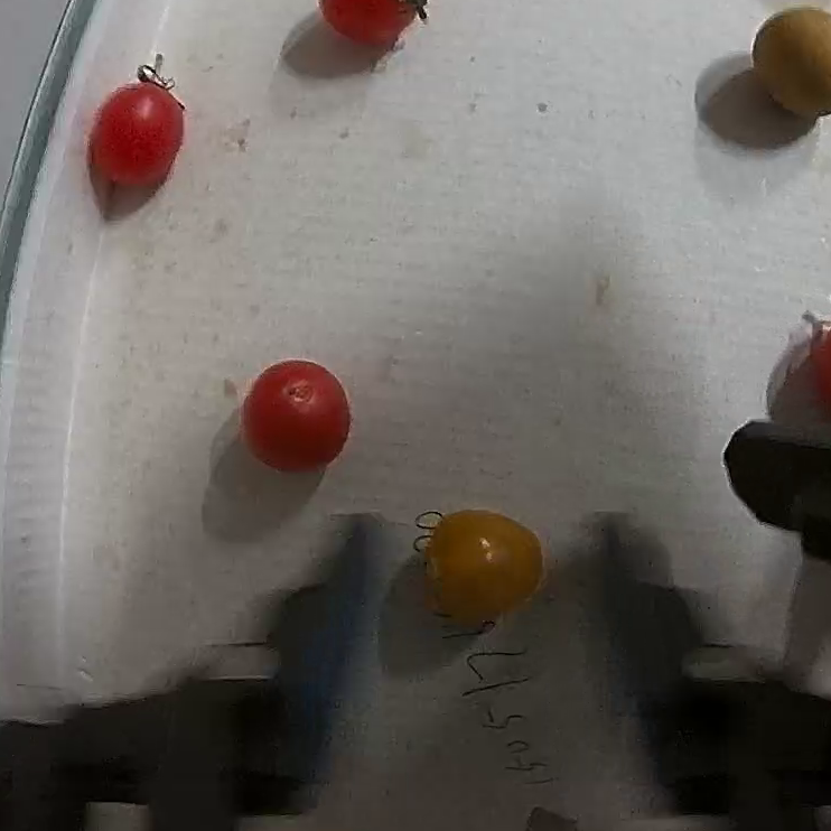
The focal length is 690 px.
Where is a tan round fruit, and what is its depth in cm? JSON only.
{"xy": [811, 63], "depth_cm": 12.2}
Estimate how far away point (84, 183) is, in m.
0.127
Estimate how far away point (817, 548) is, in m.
0.087
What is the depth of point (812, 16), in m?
0.122
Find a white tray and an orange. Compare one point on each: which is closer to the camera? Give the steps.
White tray: at (549, 240), depth ≈ 13.8 cm
Orange: at (481, 558), depth ≈ 11.3 cm
Depths: 11.3 < 13.8
Closer: orange
